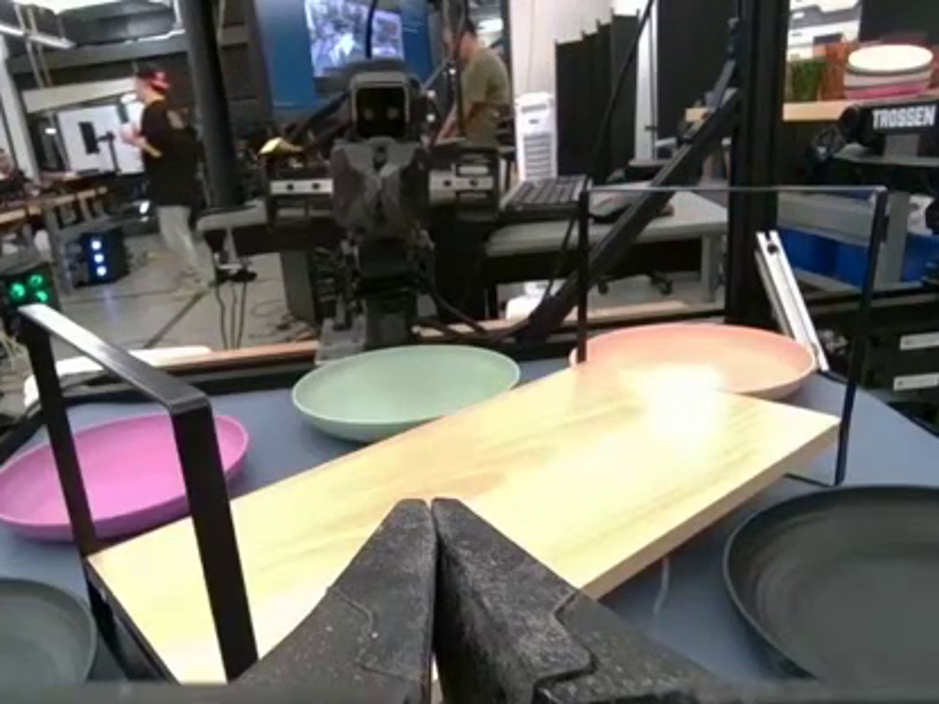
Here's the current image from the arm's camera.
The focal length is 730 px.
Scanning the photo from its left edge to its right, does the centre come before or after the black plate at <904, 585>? Before
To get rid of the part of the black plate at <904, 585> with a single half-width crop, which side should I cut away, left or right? Right
